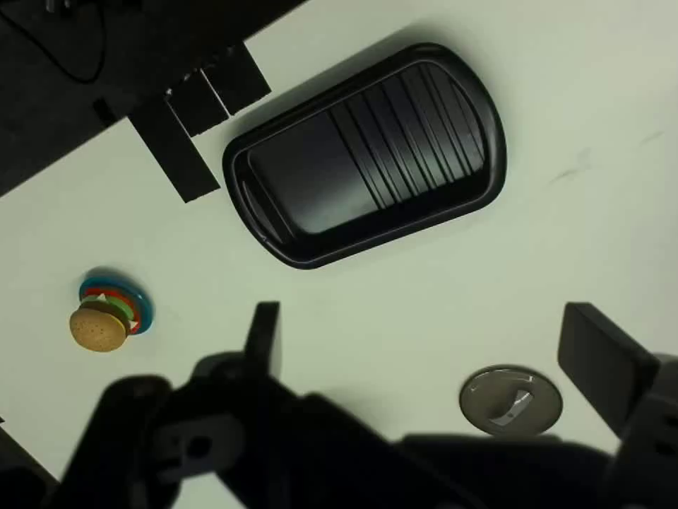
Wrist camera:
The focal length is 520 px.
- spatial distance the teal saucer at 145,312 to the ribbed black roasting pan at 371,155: 0.362 meters
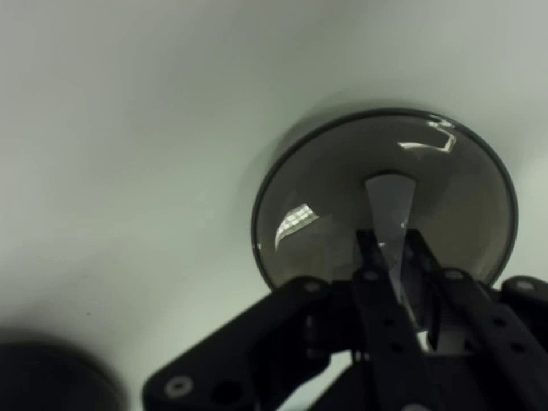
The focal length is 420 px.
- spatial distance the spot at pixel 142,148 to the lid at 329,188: 0.081 meters
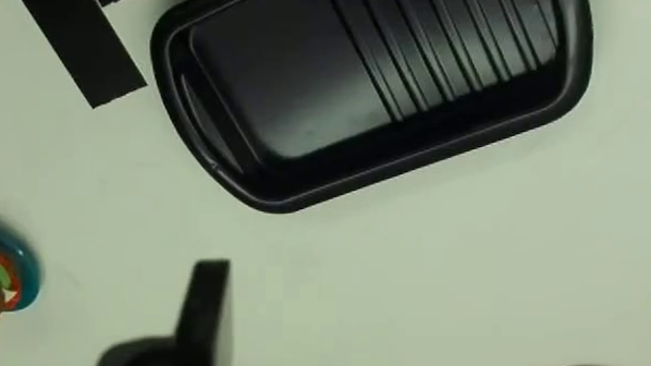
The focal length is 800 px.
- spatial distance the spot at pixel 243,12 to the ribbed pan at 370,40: 0.081 meters
